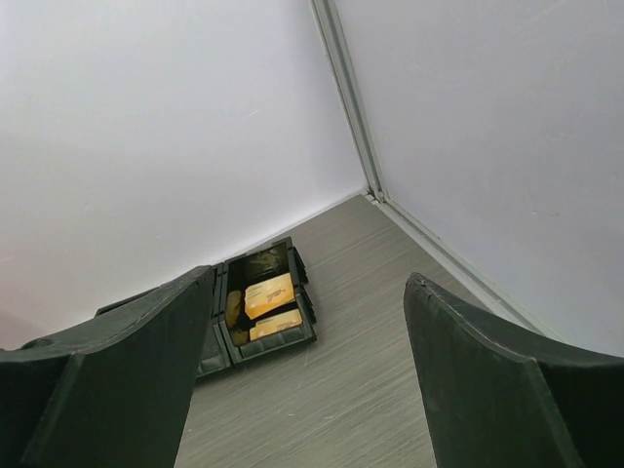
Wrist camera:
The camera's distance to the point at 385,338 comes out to 50 centimeters.
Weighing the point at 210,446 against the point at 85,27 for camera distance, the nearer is the point at 210,446.
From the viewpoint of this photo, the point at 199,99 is 66 centimeters away.
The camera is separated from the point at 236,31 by 62 centimeters.
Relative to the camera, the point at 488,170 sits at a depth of 43 centimeters.
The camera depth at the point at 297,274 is 55 centimeters.
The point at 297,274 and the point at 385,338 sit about 15 centimeters from each other.
